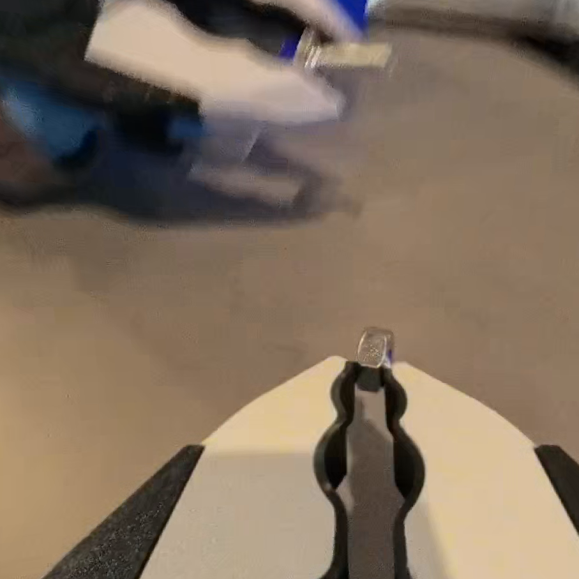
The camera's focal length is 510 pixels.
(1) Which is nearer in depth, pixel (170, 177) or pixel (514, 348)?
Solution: pixel (514, 348)
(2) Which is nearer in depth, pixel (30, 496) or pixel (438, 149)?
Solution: pixel (30, 496)
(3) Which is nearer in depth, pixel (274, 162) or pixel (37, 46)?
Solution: pixel (37, 46)
